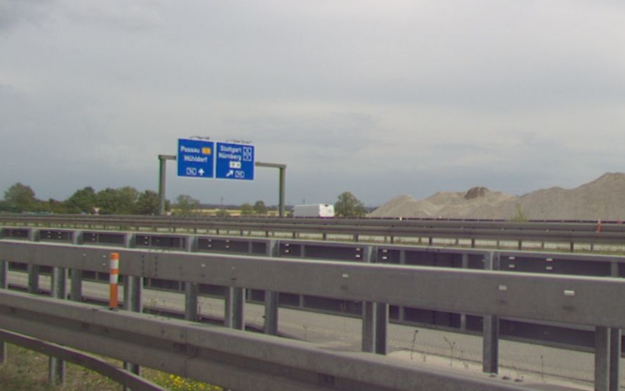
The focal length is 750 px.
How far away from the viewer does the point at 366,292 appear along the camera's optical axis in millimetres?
13497

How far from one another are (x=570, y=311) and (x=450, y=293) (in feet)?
9.37

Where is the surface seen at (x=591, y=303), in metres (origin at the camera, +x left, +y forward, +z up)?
(-4.32, 11.18, -1.63)

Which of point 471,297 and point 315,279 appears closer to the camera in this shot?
point 471,297

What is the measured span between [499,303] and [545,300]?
29.0 inches

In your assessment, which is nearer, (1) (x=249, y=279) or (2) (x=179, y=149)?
(1) (x=249, y=279)

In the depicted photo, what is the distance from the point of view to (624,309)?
1058 cm

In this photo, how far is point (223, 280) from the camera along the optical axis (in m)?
16.4

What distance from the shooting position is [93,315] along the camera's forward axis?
10.8m

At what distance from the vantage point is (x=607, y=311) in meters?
10.2

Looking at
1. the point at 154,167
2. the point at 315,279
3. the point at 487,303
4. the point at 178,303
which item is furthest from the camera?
the point at 154,167

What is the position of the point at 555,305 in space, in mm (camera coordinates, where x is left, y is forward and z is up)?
(-3717, 11104, -1640)

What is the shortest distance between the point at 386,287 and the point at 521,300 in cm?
314

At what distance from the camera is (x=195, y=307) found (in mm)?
11729

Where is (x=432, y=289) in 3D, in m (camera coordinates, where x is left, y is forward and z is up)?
(-2.21, 13.60, -1.68)

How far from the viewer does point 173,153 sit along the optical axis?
81.5 meters

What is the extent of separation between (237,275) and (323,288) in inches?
149

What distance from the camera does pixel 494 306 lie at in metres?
11.2

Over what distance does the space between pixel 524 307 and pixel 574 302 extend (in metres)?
1.02

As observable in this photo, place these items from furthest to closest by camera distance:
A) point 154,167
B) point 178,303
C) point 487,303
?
point 154,167, point 178,303, point 487,303

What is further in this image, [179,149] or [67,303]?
[179,149]

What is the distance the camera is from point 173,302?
41.2ft

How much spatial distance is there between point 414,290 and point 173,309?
4.24 meters
